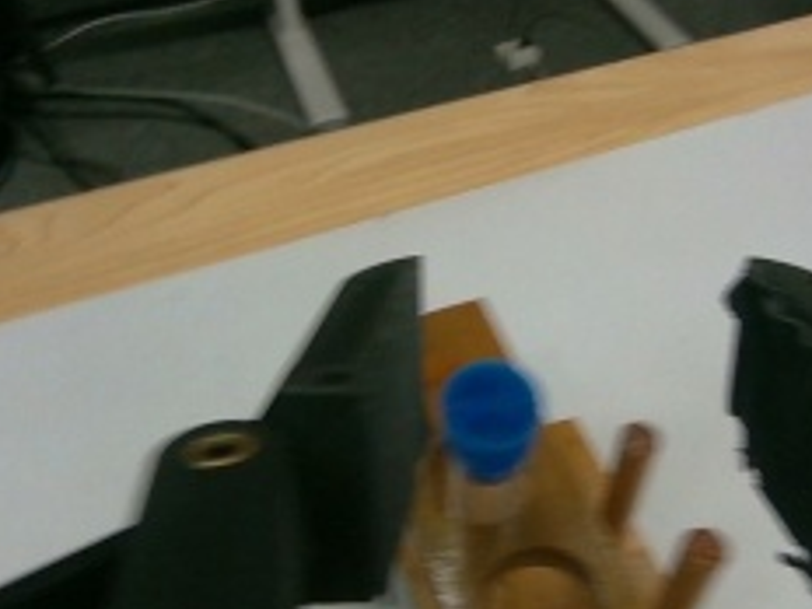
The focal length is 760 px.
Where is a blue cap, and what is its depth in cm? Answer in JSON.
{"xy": [491, 425], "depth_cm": 12.4}
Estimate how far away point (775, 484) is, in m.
0.091
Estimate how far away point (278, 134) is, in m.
1.411
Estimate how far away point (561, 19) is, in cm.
170.0
